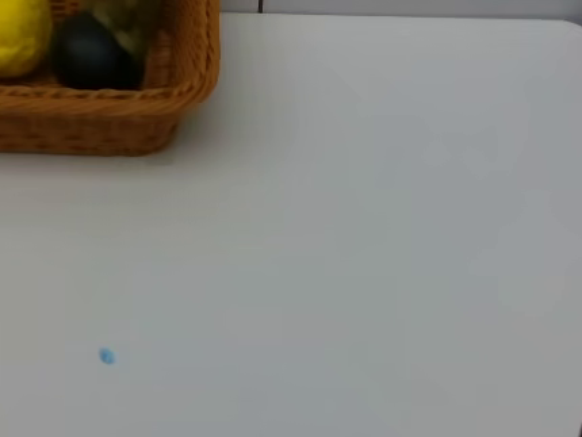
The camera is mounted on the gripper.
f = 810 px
Q: Who's closer to the camera, pixel column 6, row 233 or pixel column 574, row 141?
A: Of the two, pixel column 6, row 233 and pixel column 574, row 141, the one nearest the camera is pixel column 6, row 233.
Q: Could you check which is nearer to the camera, pixel column 441, row 200 or pixel column 256, row 341?
A: Of pixel column 441, row 200 and pixel column 256, row 341, the one in front from the camera's view is pixel column 256, row 341.
Q: I'd like the distance from the camera to pixel column 268, row 325. A rough figure will do.
A: Pixel column 268, row 325 has a depth from the camera of 46 centimeters.
Q: is pixel column 113, row 313 closer than 20 centimeters to the camera
A: no
Q: How far into the scene is pixel column 498, row 363, counting from the camera? A rough figure will do.
A: Relative to the camera, pixel column 498, row 363 sits at a depth of 45 centimeters.
